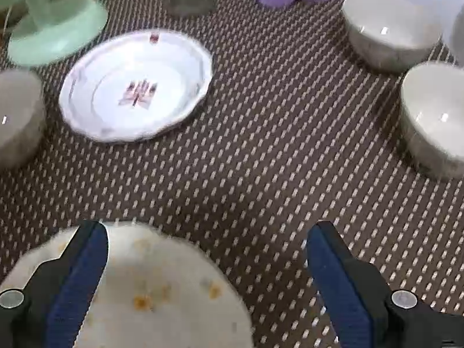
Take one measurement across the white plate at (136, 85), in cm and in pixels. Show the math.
Physical size ≈ 17.3 cm
Opposite edges: (66, 121), (206, 50)
Size in the image = sqrt((206 - 66)^2 + (121 - 50)^2) = 157 px
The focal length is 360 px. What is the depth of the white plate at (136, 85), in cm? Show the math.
Distance from the camera = focal length * physical size / size in the image = 360 * 17.3 / 157 = 39.7 cm
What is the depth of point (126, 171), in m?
0.347
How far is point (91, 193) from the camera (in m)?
0.335
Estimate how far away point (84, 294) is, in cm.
9.2
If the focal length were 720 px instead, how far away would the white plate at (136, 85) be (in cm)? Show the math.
Distance from the camera = focal length * physical size / size in the image = 720 * 17.3 / 157 = 79.3 cm
